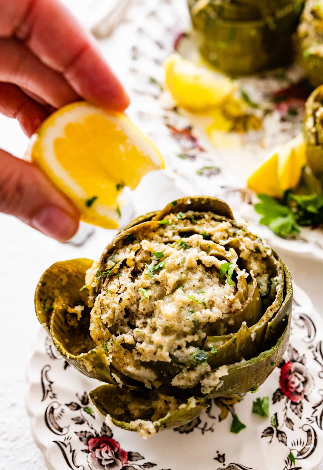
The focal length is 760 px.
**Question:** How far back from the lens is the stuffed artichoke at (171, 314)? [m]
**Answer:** Roughly 0.269 m

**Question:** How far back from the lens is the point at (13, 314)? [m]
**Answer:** Roughly 0.372 m

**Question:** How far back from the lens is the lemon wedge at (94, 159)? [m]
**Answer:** Roughly 0.310 m

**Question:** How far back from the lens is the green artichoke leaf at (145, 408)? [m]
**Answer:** Roughly 0.278 m

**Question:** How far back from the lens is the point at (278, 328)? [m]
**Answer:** Roughly 0.280 m

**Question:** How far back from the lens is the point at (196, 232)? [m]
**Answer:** Roughly 0.295 m

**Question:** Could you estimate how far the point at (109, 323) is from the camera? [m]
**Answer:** Roughly 0.279 m

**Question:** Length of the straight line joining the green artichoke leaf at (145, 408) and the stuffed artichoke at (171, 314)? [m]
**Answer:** Roughly 0.038 m

